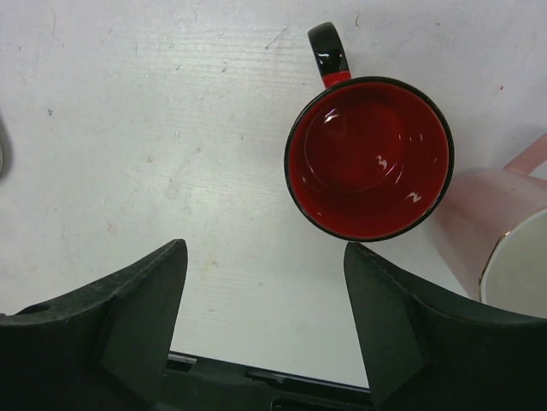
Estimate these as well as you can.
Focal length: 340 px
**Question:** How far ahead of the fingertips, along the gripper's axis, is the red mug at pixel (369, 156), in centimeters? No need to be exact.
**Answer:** About 11 cm along the axis.

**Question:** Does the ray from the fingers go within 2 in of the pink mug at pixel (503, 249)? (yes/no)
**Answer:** No

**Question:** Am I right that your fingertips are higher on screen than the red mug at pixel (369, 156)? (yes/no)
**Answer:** No.

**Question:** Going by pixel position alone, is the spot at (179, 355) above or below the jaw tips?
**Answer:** The spot at (179, 355) appears below the jaw tips in the image.

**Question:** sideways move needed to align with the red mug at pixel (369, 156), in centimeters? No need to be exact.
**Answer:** It's 8 cm right.

